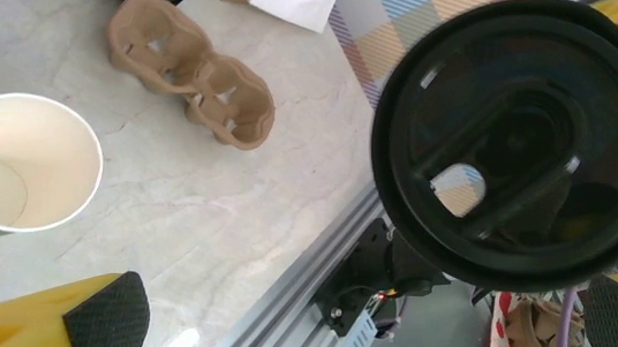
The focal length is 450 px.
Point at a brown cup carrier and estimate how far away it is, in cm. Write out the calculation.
Position in the image: (190, 74)
Endpoints: (114, 15), (272, 126)
Apparent size = sqrt((272 - 114)**2 + (126 - 15)**2) = 193 px
Actual size ~ 20.3 cm
Distance = focal length * actual size / apparent size = 450 * 20.3 / 193 = 47.3 cm
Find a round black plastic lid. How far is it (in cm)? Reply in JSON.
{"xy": [530, 143], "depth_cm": 13.5}
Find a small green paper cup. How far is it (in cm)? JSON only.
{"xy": [40, 161], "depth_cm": 34.3}
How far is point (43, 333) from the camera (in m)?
0.066
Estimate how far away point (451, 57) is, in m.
0.134
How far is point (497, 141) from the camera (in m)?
0.138
